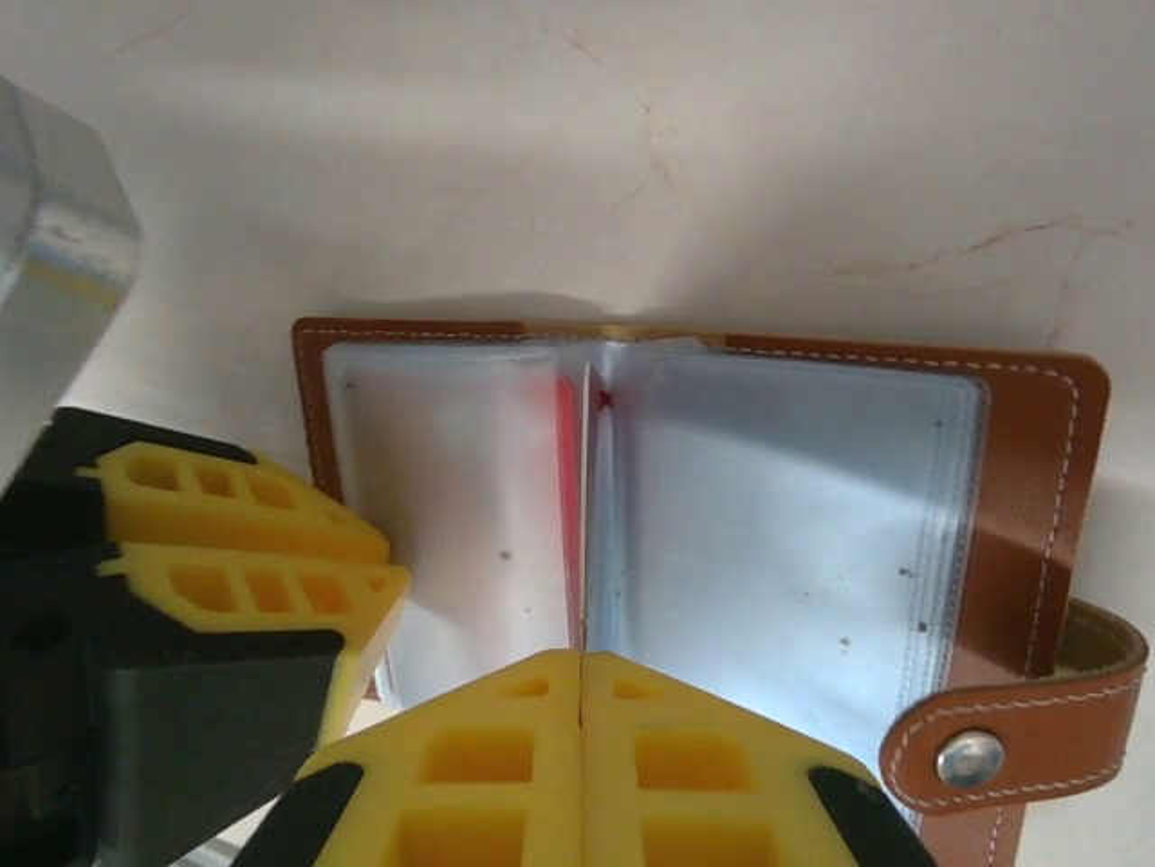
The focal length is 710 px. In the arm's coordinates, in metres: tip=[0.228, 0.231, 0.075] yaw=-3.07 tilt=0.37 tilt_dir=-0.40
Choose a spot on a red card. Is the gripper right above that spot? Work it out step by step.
Red card: at (571, 470)
Where the gripper would land: (669, 532)
Offset right in the image ≈ -0.020 m
Offset up in the image ≈ 0.010 m
Image right, in the arm's axes = (cos(yaw), sin(yaw)) = (cos(-3.07), sin(-3.07)) = (-0.997, -0.072)
Image up, in the arm's axes = (-sin(yaw), cos(yaw)) = (0.072, -0.997)
Move = offset right * image right + offset up * image up = -0.020 * (-0.997, -0.072) + 0.010 * (0.072, -0.997) = (0.021, -0.009) m
Goal = tip + move = (0.228, 0.231) + (0.021, -0.009) = (0.249, 0.222) m
Distance to move = sqrt(0.021^2 + (-0.009)^2) = 0.023 m
Lined up (within 0.02 m)? 0.023 >= 0.02, so no
